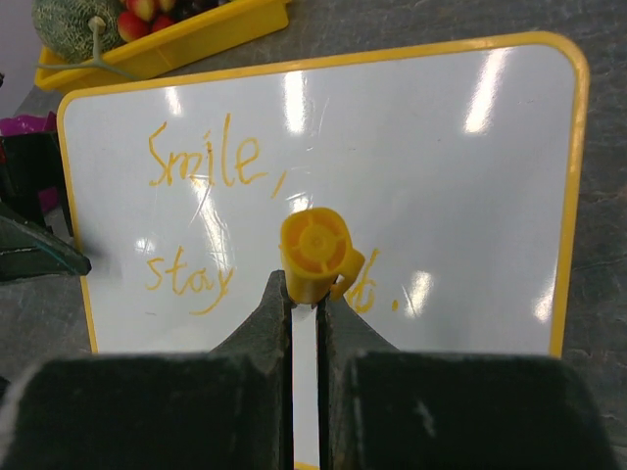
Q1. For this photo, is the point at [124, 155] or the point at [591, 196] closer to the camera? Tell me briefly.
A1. The nearer one is the point at [124, 155].

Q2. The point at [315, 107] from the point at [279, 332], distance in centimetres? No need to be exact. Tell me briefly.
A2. Close to 16 centimeters.

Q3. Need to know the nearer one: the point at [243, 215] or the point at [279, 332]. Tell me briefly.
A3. the point at [279, 332]

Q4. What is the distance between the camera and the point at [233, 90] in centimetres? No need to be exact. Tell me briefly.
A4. The camera is 23 centimeters from the point at [233, 90].

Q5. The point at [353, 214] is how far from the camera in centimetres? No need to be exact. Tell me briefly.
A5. It's about 23 centimeters away.

